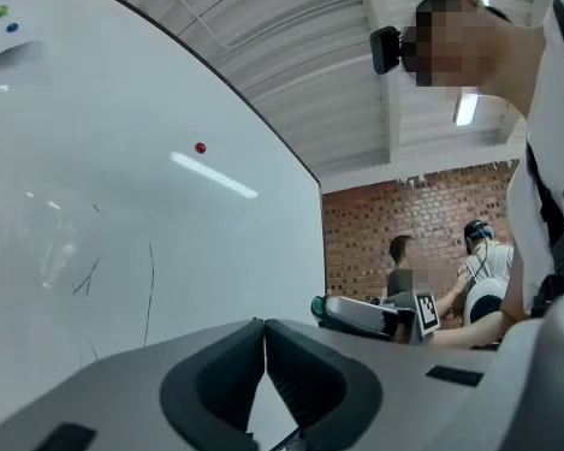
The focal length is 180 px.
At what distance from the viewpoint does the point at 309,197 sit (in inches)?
28.93

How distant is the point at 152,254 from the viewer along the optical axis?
0.710 feet

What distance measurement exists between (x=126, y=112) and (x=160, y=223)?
19.3 centimetres

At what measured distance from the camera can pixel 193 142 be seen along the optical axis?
0.306 metres

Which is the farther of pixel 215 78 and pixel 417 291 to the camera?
pixel 215 78

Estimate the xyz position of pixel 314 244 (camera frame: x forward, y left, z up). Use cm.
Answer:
(68.9, -12.5, -7.4)

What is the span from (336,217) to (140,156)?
7.107 feet

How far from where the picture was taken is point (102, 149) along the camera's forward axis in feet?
0.556

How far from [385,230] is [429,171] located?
3.061ft

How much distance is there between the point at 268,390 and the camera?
34.5 cm

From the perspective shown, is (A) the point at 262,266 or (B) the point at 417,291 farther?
(A) the point at 262,266

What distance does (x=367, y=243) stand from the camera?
1.914 meters

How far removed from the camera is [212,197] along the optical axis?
0.328 metres

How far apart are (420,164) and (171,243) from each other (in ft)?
8.530

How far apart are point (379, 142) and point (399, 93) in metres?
0.807

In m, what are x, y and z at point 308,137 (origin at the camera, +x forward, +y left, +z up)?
(2.101, -0.338, 1.082)

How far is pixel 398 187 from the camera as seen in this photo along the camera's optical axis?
76.44 inches

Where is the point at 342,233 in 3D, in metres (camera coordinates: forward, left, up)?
(2.085, -0.706, -0.099)

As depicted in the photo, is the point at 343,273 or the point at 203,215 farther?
the point at 343,273

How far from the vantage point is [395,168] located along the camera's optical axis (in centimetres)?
203.2

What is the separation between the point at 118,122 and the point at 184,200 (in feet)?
0.549

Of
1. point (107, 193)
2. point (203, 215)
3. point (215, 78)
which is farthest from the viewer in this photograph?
point (215, 78)

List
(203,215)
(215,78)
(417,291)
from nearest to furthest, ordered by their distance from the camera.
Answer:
(417,291) < (203,215) < (215,78)
